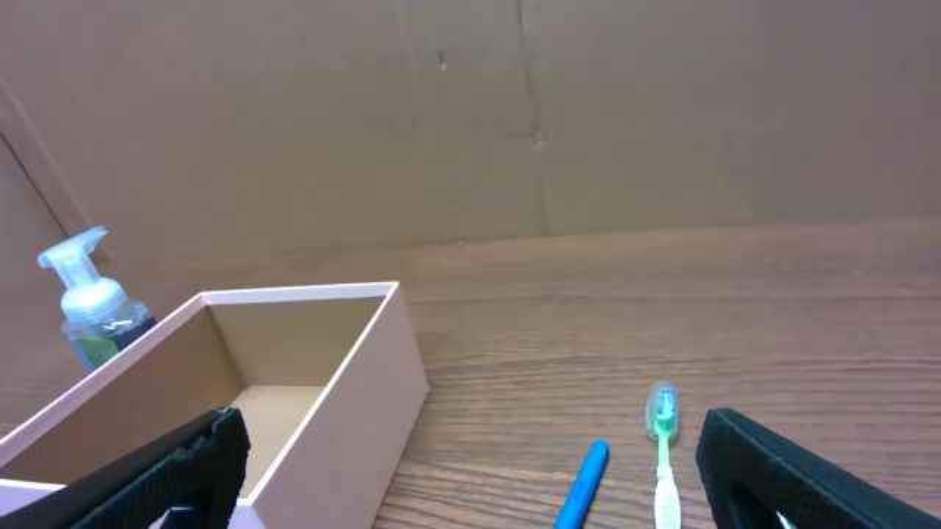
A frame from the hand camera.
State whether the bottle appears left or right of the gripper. Left.
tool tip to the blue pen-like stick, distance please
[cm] About 21.1 cm.
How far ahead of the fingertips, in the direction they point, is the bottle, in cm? About 26.3 cm.
